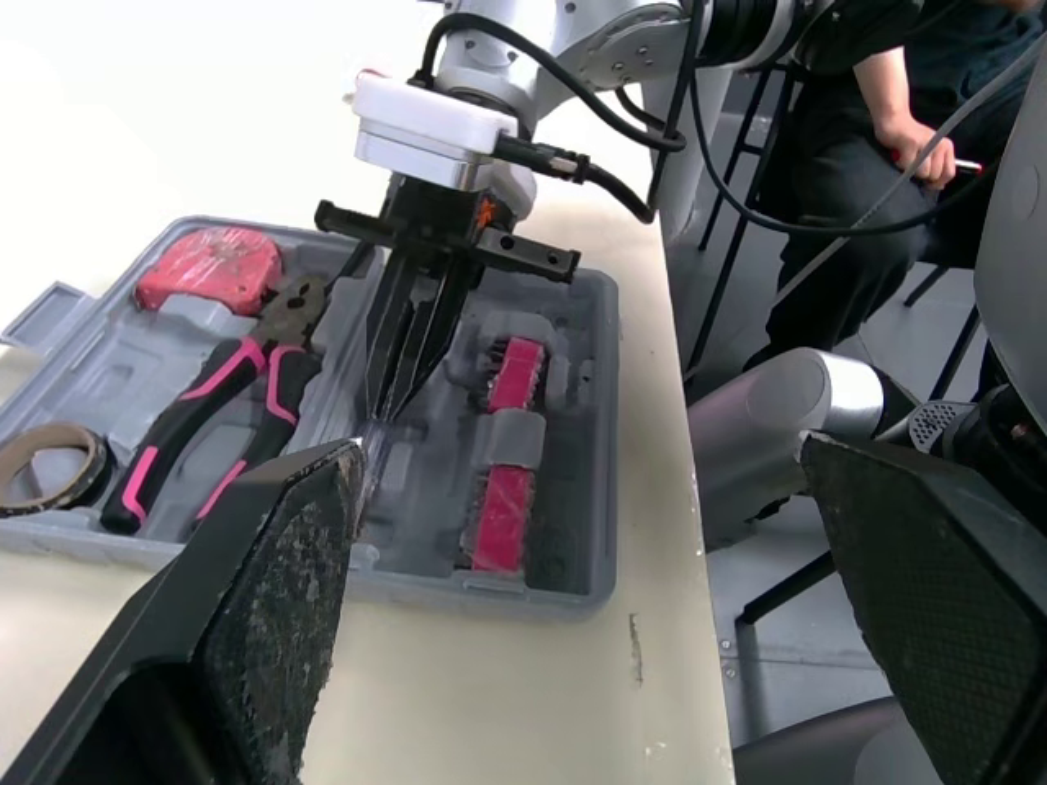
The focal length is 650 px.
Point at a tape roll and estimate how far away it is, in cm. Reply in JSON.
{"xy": [41, 462], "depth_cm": 23.5}
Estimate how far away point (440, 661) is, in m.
0.214
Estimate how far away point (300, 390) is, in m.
0.268
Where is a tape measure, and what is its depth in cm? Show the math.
Position in the image: (205, 269)
Edge pixels: (149, 266), (281, 273)
Apparent size = √((281 − 149)² + (273 − 266)²) = 132 px
Physical size ≈ 6.4 cm
Distance from the camera = focal length × physical size / apparent size = 650 × 6.4 / 132 = 31.5 cm
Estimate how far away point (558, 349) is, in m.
0.311
